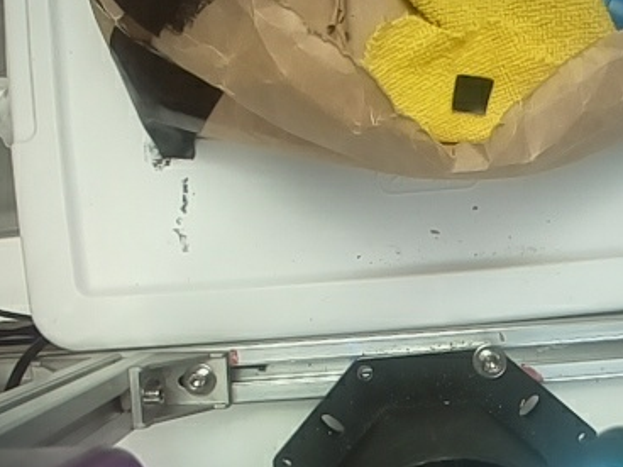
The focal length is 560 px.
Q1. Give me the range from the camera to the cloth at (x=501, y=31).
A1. 24.2 cm

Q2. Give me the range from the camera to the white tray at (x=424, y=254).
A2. 28.3 cm

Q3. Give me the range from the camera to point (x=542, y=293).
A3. 27.2 cm

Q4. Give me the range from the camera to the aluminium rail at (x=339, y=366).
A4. 28.9 cm

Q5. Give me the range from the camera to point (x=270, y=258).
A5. 29.2 cm

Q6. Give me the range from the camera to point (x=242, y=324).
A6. 29.2 cm

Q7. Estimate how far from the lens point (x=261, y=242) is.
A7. 29.3 cm

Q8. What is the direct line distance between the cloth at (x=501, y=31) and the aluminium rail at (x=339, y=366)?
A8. 17.7 cm

